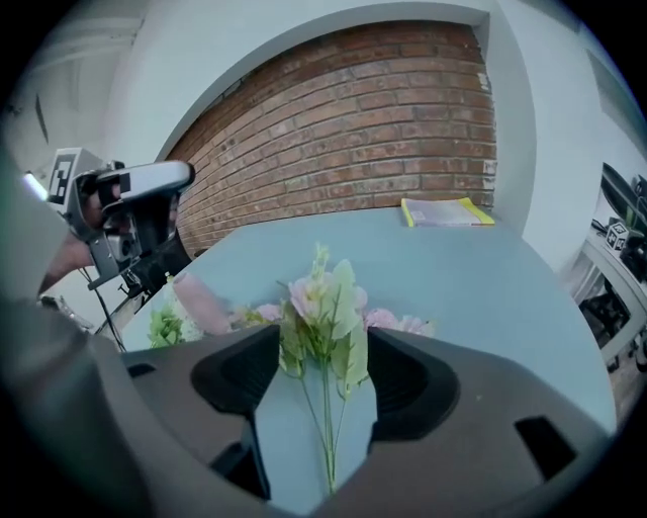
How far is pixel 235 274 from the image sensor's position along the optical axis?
15.68 inches

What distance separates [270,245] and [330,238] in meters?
0.208

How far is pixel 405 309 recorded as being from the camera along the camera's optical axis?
0.650 ft

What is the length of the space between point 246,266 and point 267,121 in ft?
1.901

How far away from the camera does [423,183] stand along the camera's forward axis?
45.4 cm

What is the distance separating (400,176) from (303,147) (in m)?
0.378

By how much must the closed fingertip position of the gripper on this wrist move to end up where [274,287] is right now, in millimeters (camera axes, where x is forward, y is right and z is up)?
(204, -90, -19)

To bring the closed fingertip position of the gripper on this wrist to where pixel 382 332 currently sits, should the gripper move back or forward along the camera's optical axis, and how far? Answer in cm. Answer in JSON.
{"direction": "back", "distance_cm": 2.6}

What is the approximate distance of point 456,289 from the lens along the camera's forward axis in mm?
194

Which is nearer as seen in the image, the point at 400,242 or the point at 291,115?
the point at 400,242

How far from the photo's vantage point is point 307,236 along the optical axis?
1.614 feet

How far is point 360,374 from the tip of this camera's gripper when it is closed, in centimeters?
7.7

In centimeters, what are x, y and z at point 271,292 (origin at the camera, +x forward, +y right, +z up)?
(30.0, -10.1, -8.0)

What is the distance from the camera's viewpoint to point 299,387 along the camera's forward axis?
14.3 centimetres

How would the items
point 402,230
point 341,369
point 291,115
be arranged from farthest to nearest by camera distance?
point 291,115, point 402,230, point 341,369

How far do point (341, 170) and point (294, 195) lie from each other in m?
0.235

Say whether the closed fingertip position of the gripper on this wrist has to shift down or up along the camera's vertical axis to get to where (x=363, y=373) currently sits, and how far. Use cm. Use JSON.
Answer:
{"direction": "down", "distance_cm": 6.3}

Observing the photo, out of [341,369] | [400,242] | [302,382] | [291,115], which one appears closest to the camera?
[341,369]

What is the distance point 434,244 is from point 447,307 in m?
0.174

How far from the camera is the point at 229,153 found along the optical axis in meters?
0.617

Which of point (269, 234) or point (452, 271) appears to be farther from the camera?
point (269, 234)

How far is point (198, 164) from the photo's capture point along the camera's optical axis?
71.0cm

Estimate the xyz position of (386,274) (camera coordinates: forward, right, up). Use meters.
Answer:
(0.266, 0.121, -0.038)

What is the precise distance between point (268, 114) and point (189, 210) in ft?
3.389

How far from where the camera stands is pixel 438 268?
0.792 feet

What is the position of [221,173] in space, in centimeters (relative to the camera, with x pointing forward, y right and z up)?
(70.2, -54.5, 44.4)

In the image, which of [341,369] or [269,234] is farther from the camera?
[269,234]
